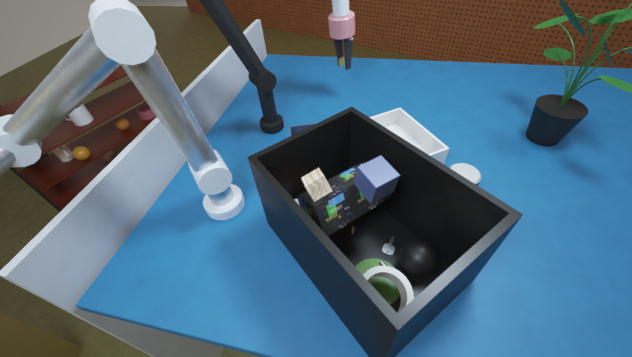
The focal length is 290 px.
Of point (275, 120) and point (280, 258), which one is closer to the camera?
point (280, 258)

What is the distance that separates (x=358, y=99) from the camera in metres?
1.071

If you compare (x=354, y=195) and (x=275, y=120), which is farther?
(x=275, y=120)

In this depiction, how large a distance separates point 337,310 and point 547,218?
0.534 metres

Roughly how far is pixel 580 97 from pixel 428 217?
85.3cm

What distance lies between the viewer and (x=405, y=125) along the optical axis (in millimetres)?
914

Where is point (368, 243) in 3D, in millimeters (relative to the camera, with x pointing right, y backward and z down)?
(118, -656, 146)

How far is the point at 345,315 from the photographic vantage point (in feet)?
1.658

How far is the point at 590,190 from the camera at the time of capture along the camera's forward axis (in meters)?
0.722

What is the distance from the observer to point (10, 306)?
153.6 cm

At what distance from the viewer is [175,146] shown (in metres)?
0.857

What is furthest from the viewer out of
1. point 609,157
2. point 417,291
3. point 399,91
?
point 399,91

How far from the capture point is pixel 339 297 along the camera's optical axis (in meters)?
0.481

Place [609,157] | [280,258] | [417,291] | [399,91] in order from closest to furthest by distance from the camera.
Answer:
[417,291]
[280,258]
[609,157]
[399,91]

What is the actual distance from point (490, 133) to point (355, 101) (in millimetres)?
447

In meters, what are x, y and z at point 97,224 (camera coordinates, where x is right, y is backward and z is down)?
(-0.479, -0.643, 0.102)

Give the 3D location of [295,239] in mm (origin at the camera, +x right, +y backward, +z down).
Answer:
(-38, -547, 115)

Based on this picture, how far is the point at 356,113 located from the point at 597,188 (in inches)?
25.07

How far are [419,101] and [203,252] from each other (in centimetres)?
84.8

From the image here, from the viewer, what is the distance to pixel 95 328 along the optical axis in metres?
1.430

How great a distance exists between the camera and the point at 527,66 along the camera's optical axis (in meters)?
1.157

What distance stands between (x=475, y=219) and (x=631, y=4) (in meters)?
0.613
